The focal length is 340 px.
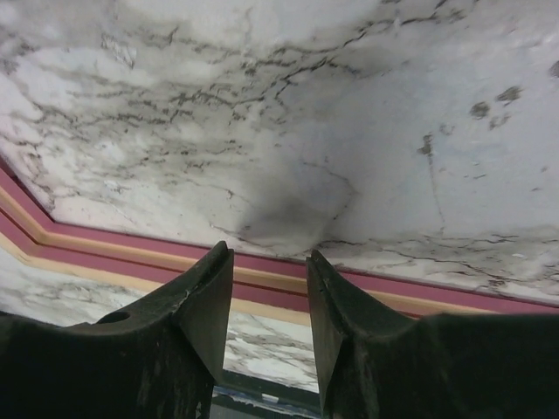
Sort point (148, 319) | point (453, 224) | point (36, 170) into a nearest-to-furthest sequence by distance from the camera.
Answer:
point (148, 319), point (453, 224), point (36, 170)

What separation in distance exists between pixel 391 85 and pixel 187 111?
0.218ft

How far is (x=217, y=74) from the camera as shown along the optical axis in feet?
0.340

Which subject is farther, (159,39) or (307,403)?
(307,403)

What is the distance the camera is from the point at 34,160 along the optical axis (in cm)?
15.8

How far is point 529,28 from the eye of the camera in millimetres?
76

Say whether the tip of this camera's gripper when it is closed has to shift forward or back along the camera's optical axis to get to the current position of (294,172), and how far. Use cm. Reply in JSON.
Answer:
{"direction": "back", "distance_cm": 2.6}

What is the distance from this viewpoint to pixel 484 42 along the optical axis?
0.262ft

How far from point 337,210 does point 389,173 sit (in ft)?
0.086

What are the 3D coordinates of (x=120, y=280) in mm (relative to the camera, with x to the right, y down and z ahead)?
(-101, 43, 212)

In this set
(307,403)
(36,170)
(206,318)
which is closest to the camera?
(206,318)

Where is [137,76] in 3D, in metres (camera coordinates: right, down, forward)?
(-0.047, -0.044, 0.111)

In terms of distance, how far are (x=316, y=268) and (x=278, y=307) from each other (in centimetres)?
7.8

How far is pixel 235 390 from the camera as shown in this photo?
333 mm

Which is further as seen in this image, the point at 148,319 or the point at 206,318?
the point at 206,318

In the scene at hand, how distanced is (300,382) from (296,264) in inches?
6.44

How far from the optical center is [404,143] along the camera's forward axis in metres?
0.104

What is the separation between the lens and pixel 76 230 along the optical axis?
196mm

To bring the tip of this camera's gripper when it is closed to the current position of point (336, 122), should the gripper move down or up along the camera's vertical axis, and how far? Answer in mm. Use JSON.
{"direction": "up", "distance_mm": 47}

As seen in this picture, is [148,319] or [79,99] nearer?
[148,319]

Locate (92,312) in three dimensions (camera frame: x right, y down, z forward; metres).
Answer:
(-0.164, 0.087, 0.293)

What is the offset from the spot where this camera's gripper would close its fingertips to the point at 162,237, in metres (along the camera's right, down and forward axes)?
(-0.057, -0.006, 0.029)

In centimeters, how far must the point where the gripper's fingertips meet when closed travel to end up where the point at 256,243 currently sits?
1.3

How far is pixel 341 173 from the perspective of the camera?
118 mm

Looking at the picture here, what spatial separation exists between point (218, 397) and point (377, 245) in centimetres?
30.8

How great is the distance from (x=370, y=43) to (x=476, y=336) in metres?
0.077

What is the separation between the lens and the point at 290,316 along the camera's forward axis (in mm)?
192
